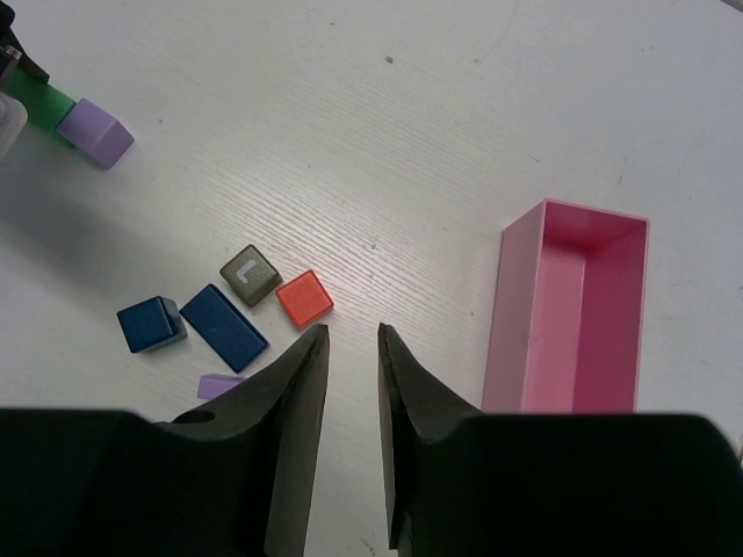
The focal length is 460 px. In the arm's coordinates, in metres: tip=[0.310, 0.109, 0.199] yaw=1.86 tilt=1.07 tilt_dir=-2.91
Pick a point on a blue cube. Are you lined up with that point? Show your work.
Blue cube: pixel (153, 325)
Where the gripper would land if lowered vertically: (338, 354)
Error right in the picture ~ -0.121 m
Error up in the picture ~ 0.016 m
Picture right, in the arm's axes = (cos(yaw), sin(yaw)) = (cos(1.86), sin(1.86)) = (-0.285, 0.958)
Picture up, in the arm's axes = (-sin(yaw), cos(yaw)) = (-0.958, -0.285)
Move = error right * picture right + error up * picture up = -0.121 * (-0.285, 0.958) + 0.016 * (-0.958, -0.285) = (0.019, -0.120) m
Target = tip + move = (0.310, 0.109) + (0.019, -0.120) = (0.329, -0.011) m
Length of the move = sqrt(0.019**2 + (-0.120)**2) = 0.121 m
Lined up (within 0.02 m)? 0.121 >= 0.02, so no
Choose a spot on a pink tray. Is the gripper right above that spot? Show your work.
Pink tray: pixel (563, 356)
Where the gripper would land if lowered vertically: (338, 354)
Error right in the picture ~ 0.173 m
Error up in the picture ~ -0.001 m
Picture right, in the arm's axes = (cos(yaw), sin(yaw)) = (cos(1.86), sin(1.86)) = (-0.285, 0.958)
Picture up, in the arm's axes = (-sin(yaw), cos(yaw)) = (-0.958, -0.285)
Move = error right * picture right + error up * picture up = 0.173 * (-0.285, 0.958) + (-0.001) * (-0.958, -0.285) = (-0.048, 0.166) m
Target = tip + move = (0.310, 0.109) + (-0.048, 0.166) = (0.262, 0.275) m
Length of the move = sqrt((-0.048)**2 + 0.166**2) = 0.173 m
Lined up (within 0.02 m)? 0.173 >= 0.02, so no
